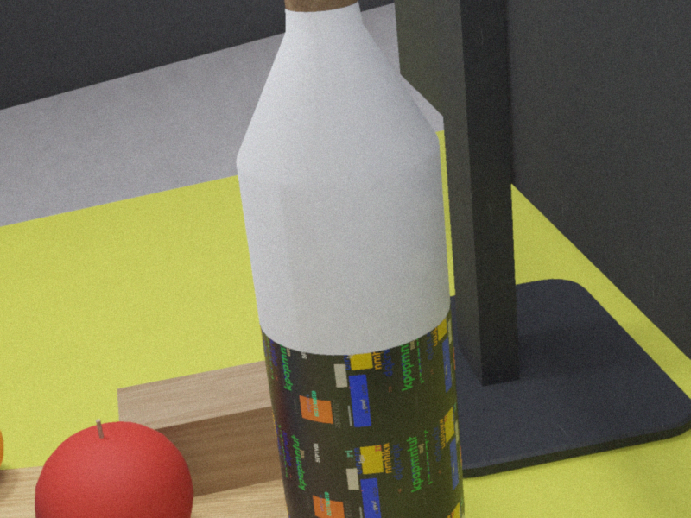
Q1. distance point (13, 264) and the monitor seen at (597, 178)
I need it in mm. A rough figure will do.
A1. Roughly 640 millimetres.

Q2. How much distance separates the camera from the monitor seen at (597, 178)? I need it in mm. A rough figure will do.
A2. Roughly 550 millimetres.

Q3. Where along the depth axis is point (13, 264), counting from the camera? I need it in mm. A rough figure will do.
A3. Roughly 1031 millimetres.

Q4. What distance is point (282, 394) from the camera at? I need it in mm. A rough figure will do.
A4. Roughly 514 millimetres.

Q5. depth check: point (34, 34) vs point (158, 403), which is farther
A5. Point (34, 34).

